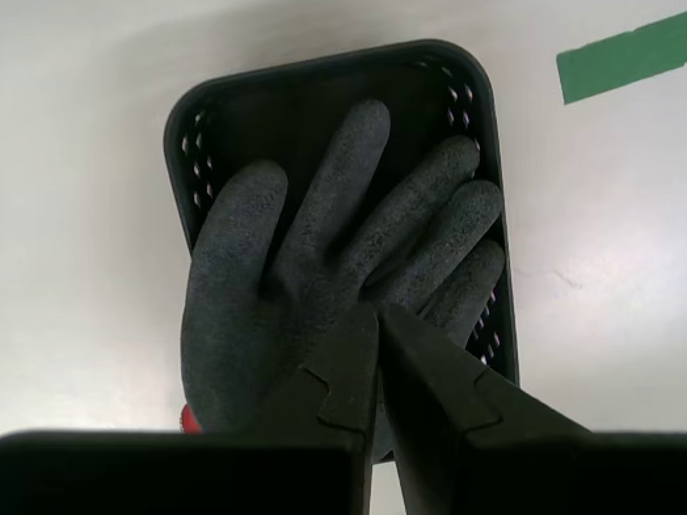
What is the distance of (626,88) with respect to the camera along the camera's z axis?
25.3 centimetres

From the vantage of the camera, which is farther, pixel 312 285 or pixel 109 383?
pixel 109 383

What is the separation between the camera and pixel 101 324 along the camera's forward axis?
27.5 cm

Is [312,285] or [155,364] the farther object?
[155,364]

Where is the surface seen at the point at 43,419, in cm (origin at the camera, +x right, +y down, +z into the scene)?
(-17.4, 9.5, 29.1)

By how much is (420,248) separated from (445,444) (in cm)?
14.4

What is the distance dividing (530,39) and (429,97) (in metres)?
0.057

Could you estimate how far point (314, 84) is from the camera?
0.781 feet

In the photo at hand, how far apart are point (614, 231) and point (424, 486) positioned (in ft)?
0.801

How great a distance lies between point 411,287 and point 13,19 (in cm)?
22.4

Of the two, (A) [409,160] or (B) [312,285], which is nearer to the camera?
(B) [312,285]

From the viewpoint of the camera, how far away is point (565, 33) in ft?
0.806

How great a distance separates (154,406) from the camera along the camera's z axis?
291 mm

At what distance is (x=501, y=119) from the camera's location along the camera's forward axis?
25.6 centimetres

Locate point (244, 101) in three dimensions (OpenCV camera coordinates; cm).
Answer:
(-4.8, -7.5, 24.0)

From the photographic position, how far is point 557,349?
0.292m

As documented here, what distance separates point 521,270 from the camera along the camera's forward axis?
0.278m

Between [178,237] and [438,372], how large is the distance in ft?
0.714

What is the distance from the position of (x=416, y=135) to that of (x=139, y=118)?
0.447ft

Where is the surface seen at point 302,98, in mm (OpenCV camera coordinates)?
(-20, -76, 241)

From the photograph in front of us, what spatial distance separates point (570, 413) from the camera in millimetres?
304
